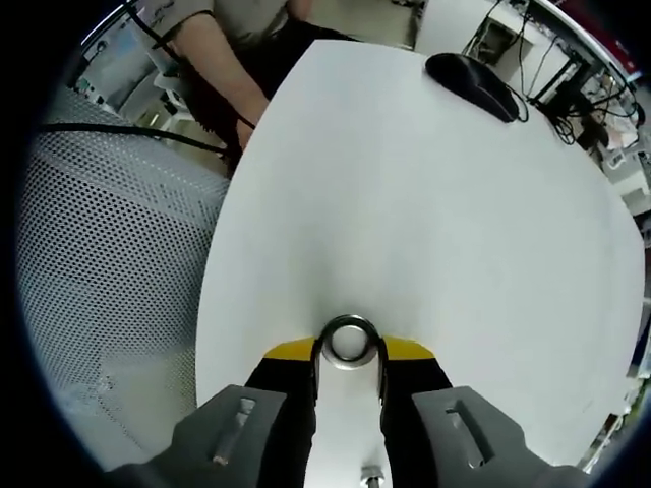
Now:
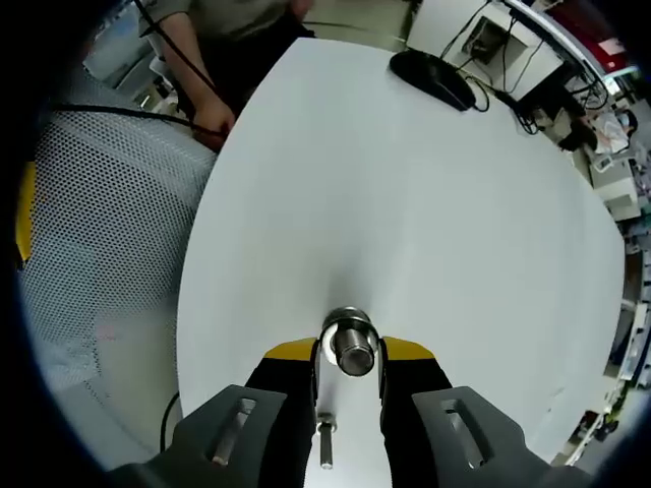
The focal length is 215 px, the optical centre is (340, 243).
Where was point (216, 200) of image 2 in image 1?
[231, 239]
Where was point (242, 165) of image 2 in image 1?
[262, 193]
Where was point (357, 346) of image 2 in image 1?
moved
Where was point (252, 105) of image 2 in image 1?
[269, 114]
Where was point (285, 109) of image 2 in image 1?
[310, 121]
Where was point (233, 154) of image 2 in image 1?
[249, 178]
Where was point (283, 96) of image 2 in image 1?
[306, 105]
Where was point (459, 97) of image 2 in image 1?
[504, 105]
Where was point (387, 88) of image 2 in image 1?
[421, 95]
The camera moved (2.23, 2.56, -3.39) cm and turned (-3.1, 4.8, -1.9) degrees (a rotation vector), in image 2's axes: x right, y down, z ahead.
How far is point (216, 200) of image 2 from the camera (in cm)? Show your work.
In image 1: (231, 239)
Lens distortion: too large to triangulate
Depth: about 16.6 cm
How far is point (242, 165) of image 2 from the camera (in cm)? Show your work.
In image 1: (262, 193)
Lens distortion: too large to triangulate
Depth: about 17.1 cm
